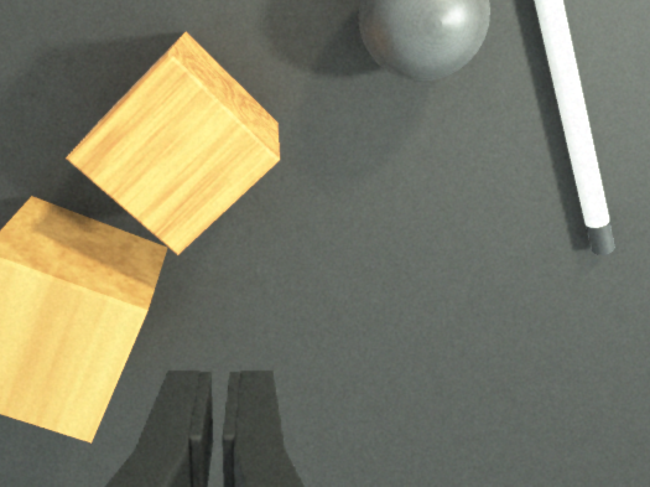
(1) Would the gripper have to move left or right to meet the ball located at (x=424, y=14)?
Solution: Pretty sure it's right.
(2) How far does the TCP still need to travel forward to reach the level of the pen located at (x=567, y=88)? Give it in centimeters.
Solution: Around 13.4 cm forward.
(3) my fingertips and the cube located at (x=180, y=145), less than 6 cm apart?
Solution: No
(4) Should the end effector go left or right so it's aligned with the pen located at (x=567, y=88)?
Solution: From what I can see, right.
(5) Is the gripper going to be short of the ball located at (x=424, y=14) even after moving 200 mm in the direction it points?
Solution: No
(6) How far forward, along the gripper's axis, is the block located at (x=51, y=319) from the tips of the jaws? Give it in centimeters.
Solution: The block located at (x=51, y=319): 9.2 cm.
